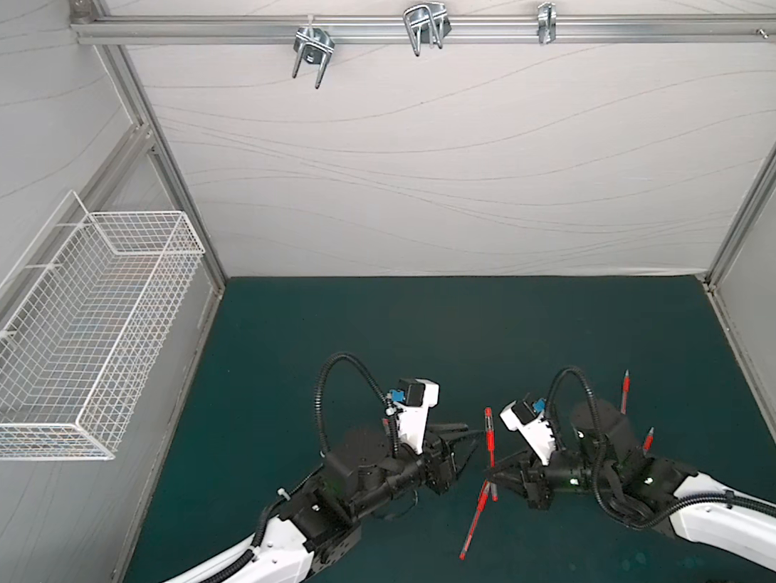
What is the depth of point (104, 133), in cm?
85.7
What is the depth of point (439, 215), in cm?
113.3
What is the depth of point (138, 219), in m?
0.778
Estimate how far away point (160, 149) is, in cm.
97.6
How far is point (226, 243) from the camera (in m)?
1.184
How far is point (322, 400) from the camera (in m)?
0.561
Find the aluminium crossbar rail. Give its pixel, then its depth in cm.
(85, 28), 78.7 cm
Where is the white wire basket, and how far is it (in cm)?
(63, 357), 70.0 cm
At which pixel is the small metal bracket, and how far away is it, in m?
(547, 32), 0.797 m
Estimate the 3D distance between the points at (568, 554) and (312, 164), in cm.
85.5
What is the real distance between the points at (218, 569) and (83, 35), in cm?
81.4
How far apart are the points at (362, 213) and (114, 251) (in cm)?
46.8
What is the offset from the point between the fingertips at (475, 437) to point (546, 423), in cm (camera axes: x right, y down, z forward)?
9.6, -2.6, -3.4
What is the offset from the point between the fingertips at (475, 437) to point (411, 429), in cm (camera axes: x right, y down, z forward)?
-8.6, -2.6, -7.5
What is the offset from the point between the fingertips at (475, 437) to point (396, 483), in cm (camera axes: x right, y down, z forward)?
-10.3, 3.8, -9.4
